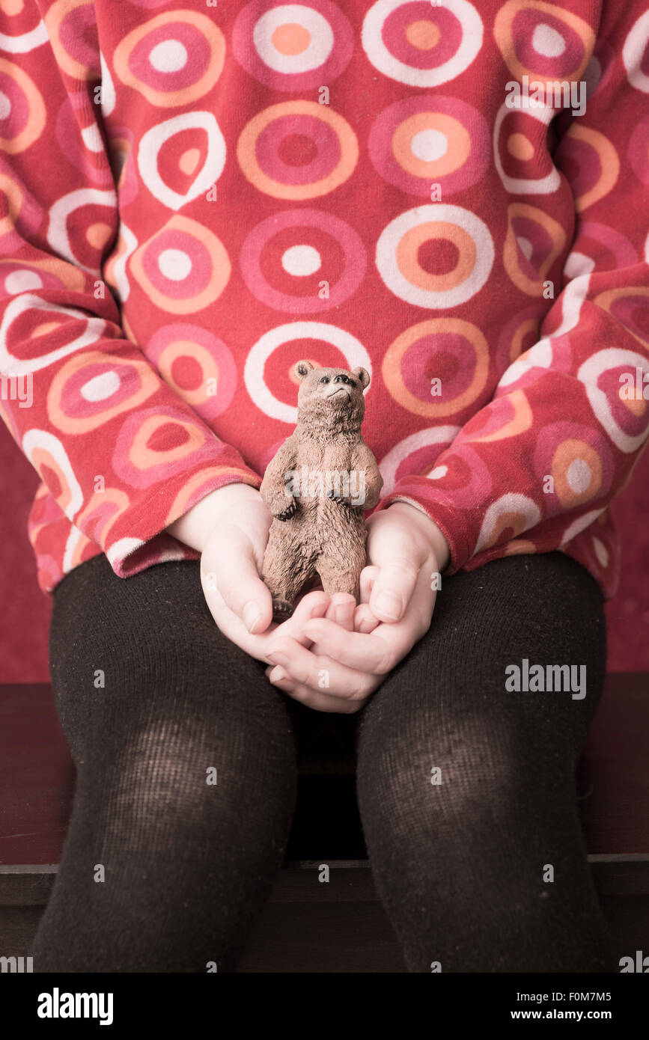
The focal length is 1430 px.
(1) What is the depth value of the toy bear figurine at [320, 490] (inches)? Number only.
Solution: 20.9
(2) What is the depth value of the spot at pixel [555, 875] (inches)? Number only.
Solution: 18.4
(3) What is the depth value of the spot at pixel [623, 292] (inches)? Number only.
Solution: 25.5
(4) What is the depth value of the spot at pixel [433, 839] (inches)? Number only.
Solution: 18.6
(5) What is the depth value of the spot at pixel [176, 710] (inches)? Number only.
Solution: 19.6
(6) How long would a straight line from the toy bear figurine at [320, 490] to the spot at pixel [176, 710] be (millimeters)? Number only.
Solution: 98
